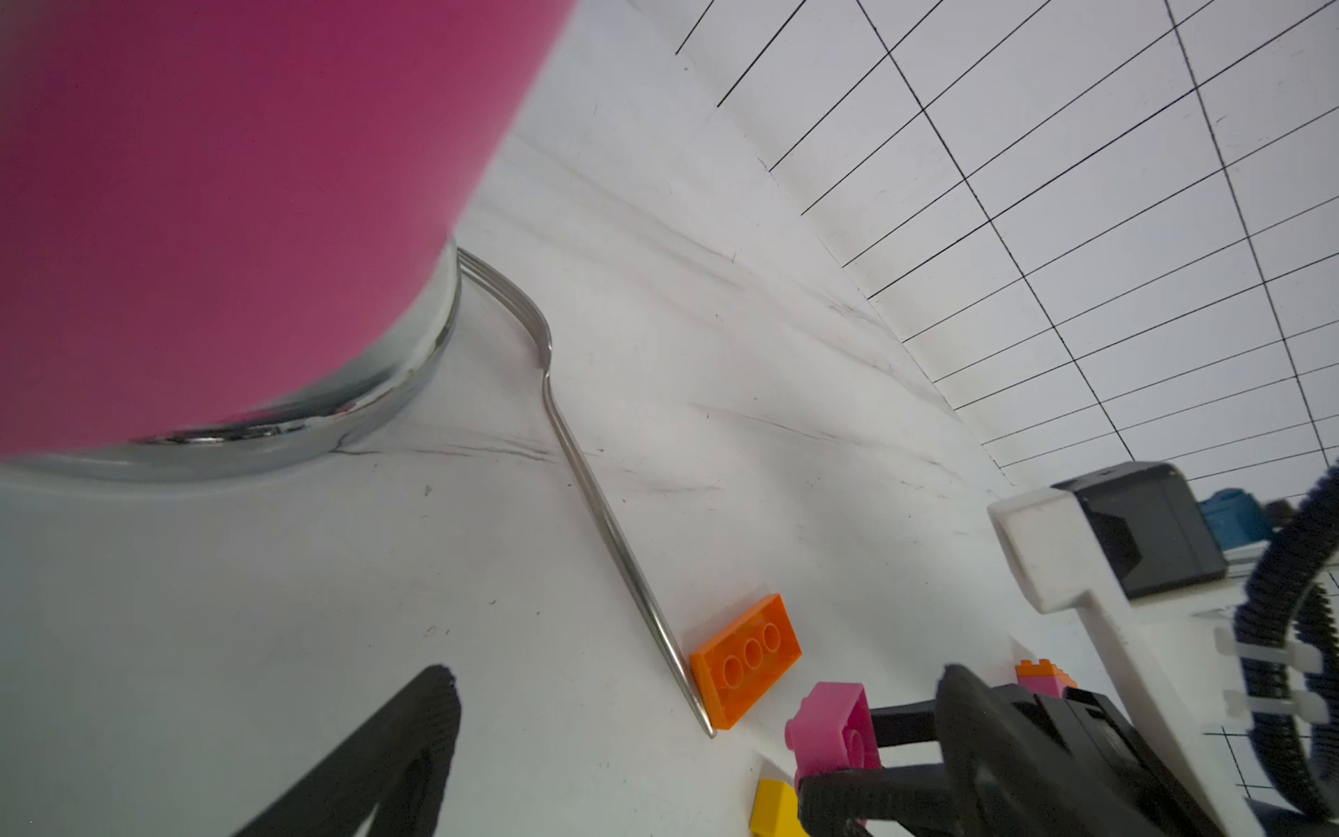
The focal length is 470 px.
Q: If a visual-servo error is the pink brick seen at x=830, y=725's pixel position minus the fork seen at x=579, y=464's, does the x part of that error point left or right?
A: right
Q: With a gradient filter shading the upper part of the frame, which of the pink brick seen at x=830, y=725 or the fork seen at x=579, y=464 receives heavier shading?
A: the fork
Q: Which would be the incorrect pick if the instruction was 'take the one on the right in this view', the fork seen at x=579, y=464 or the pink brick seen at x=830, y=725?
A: the fork
